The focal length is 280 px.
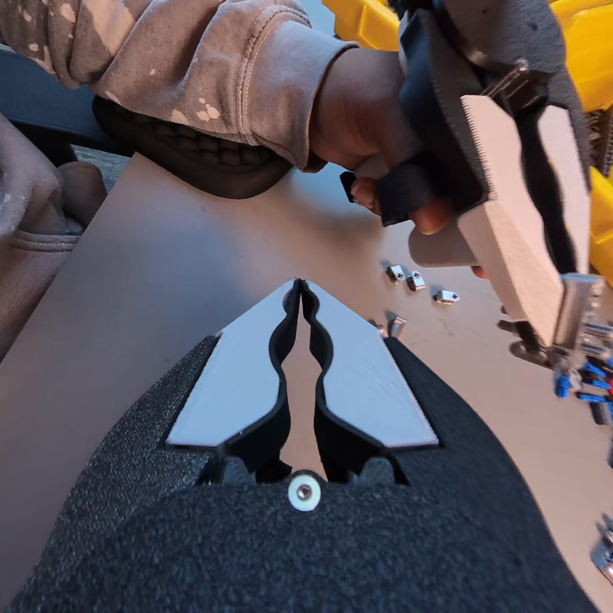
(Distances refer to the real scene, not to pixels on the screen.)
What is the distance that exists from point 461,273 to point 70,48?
35.1cm

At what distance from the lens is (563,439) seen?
0.644 feet

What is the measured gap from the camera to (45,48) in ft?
0.715

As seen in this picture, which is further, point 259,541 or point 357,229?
point 357,229

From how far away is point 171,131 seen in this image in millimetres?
228

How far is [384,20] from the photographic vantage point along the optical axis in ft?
0.886

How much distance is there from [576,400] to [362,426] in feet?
0.778

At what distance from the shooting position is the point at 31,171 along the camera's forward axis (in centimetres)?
19.9

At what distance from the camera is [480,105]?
0.109m

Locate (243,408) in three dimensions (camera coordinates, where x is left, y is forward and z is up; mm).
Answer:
(16, 71, -26)

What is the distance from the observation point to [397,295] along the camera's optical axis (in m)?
0.222

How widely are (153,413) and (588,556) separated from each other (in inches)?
10.53

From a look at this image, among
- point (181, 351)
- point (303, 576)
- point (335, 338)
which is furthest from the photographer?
point (181, 351)

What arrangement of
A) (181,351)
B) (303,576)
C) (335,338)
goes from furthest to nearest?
(181,351), (335,338), (303,576)

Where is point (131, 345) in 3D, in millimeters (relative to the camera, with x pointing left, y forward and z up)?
(114, 182, -26)

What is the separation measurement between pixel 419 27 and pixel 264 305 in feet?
0.388

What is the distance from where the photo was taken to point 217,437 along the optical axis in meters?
0.064

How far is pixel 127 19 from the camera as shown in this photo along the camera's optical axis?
0.197m

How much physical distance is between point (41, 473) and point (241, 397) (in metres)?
0.164

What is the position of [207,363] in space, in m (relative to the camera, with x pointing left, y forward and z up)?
(0.030, 0.085, -0.018)

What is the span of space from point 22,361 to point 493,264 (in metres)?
0.259

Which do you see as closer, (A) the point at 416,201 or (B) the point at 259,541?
(B) the point at 259,541
